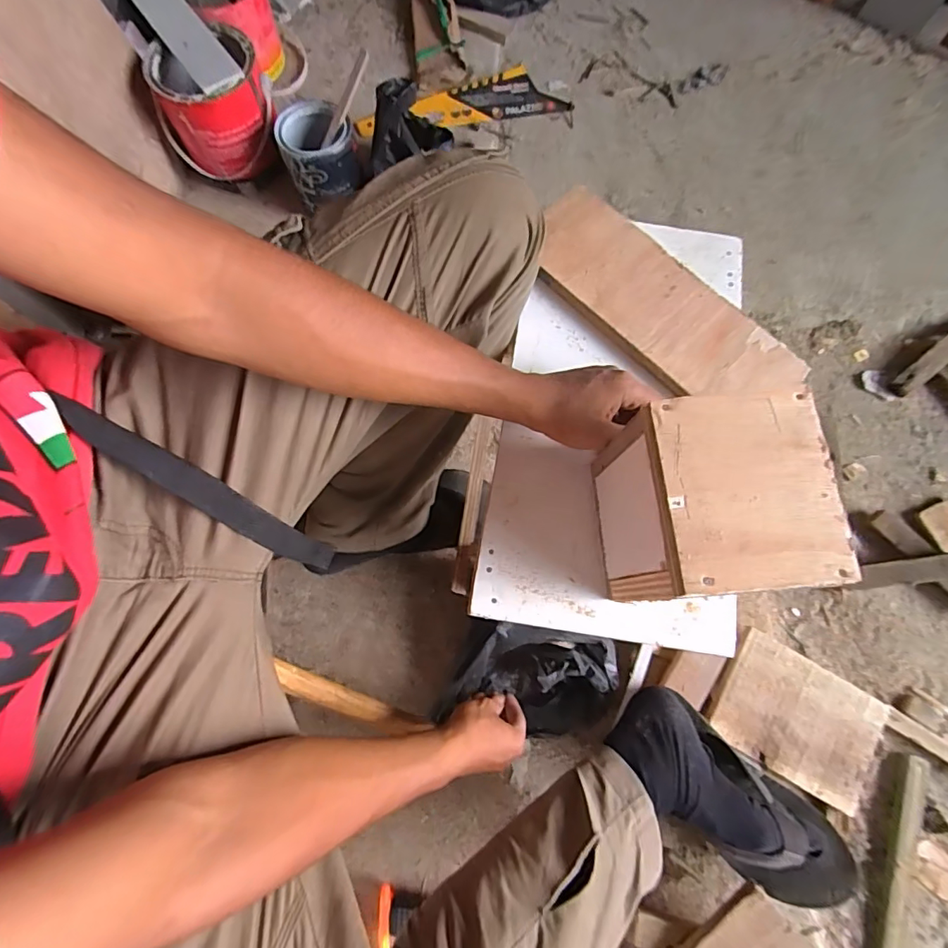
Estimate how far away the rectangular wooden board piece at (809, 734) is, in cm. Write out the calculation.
Edge pixels: (722, 678), (873, 766)
Real span ≈ 21.9 cm
Apparent span = √((873 − 722)² + (766 − 678)²) = 175 px
Focal length ≈ 510 px
Depth = focal length × real span ÷ apparent span = 510 × 21.9 ÷ 175 = 63.8 cm
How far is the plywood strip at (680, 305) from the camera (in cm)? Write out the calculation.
Edge pixels: (557, 200), (792, 389)
Real span ≈ 29.3 cm
Apparent span = √((792 − 557)² + (389 − 200)²) = 302 px
Depth = focal length × real span ÷ apparent span = 510 × 29.3 ÷ 302 = 49.5 cm
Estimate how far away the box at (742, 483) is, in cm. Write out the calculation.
Edge pixels: (595, 503), (842, 503)
Real span ≈ 18.1 cm
Apparent span = 842 − 595 = 247 px
Depth = focal length × real span ÷ apparent span = 510 × 18.1 ÷ 247 = 37.4 cm
